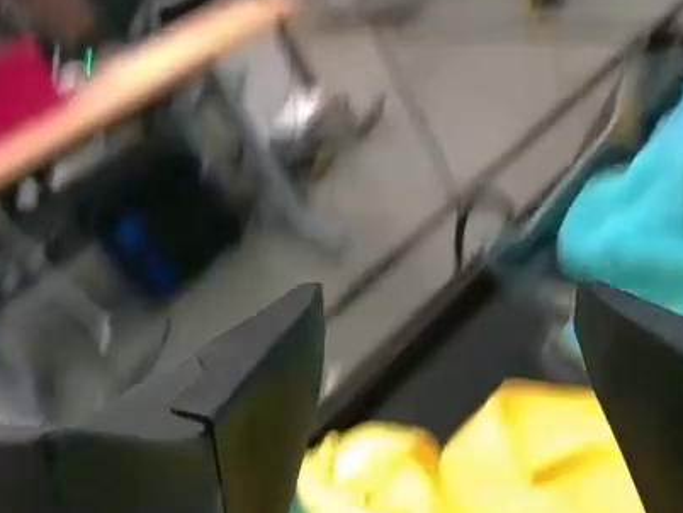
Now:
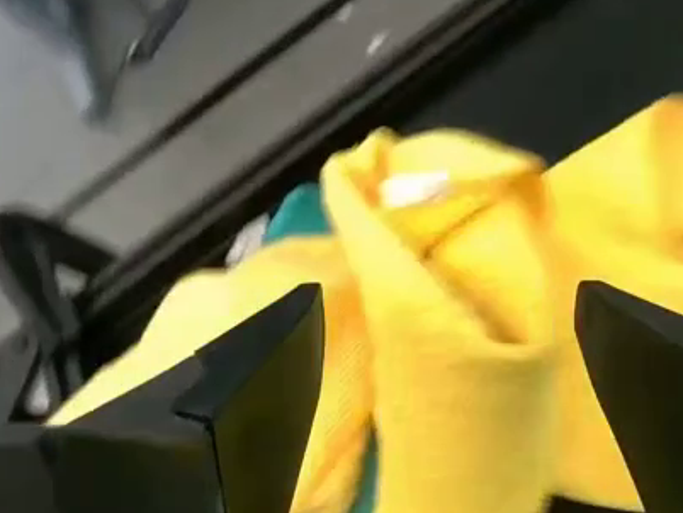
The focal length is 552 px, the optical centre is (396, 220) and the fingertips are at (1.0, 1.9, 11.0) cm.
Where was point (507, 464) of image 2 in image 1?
out of view
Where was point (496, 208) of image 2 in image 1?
[403, 470]
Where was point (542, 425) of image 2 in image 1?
out of view
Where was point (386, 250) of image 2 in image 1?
[334, 506]
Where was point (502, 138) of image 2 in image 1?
[405, 423]
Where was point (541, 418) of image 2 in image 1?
out of view
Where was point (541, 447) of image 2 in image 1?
out of view
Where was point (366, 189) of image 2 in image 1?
[325, 471]
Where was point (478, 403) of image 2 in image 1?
out of view
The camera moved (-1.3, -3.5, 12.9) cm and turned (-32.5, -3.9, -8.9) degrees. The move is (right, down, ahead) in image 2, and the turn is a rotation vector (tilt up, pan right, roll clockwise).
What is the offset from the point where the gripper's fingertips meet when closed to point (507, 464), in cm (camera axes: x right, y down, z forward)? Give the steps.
Same point in image 1: out of view, so can't triangulate
Depth ≈ 15.1 cm
Right of the camera = (x - centre x) * depth / focal length = (507 - 396) * 15.1 / 552 = 3.0 cm
Down from the camera = (y - centre y) * depth / focal length = (464 - 220) * 15.1 / 552 = 6.7 cm
From the fingertips = (right, down, depth) - fingertips = (3.0, 6.7, 15.1) - (1.0, 1.9, 11.0) = (2.0, 4.8, 4.1) cm
Between the fingers? no
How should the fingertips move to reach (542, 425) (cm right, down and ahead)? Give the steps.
Same point in image 1: out of view, so can't triangulate
Depth ≈ 15.5 cm
Right of the camera = (x - centre x) * depth / focal length = (542 - 396) * 15.5 / 552 = 4.1 cm
Down from the camera = (y - centre y) * depth / focal length = (425 - 220) * 15.5 / 552 = 5.8 cm
From the fingertips = (right, down, depth) - fingertips = (4.1, 5.8, 15.5) - (1.0, 1.9, 11.0) = (3.1, 3.9, 4.5) cm
Between the fingers? no
